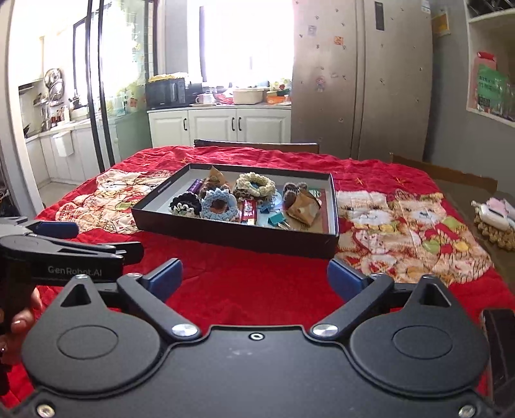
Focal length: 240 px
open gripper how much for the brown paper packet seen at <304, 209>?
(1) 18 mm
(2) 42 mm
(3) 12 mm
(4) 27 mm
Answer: (2)
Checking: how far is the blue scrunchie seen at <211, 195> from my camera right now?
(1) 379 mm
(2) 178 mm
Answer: (1)
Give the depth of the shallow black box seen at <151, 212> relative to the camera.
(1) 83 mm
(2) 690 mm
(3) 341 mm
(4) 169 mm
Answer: (3)
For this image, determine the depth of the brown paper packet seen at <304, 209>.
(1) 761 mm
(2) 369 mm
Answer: (2)
